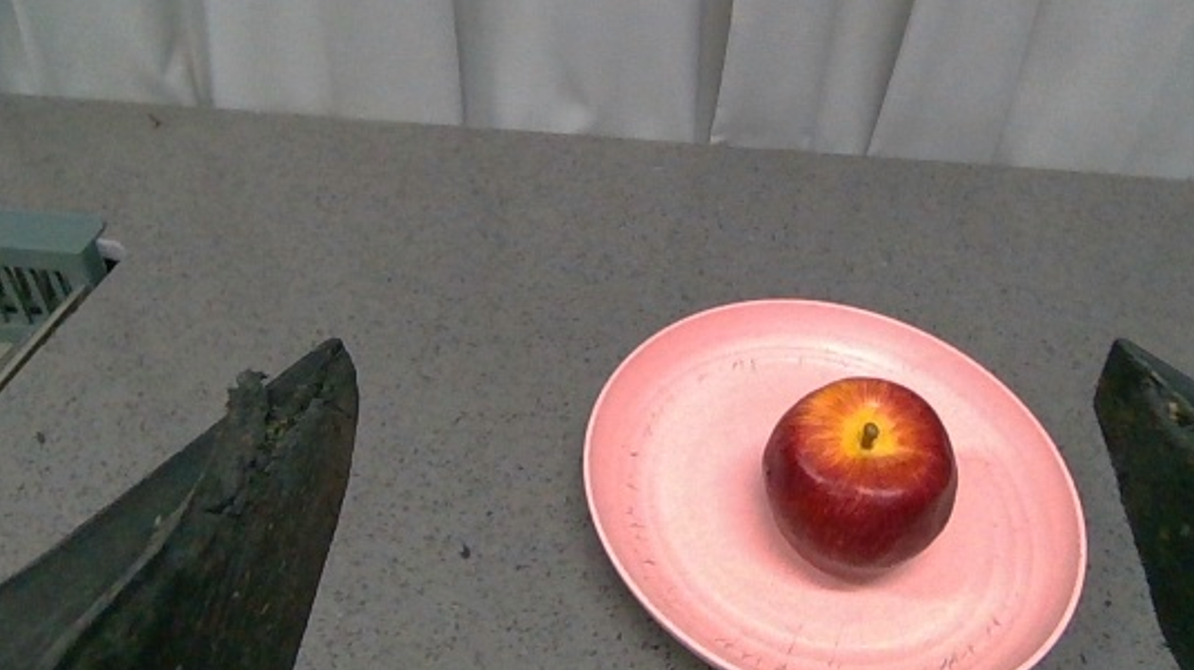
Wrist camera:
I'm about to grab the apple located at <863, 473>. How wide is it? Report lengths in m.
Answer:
0.078
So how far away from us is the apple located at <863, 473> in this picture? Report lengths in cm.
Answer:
35.3
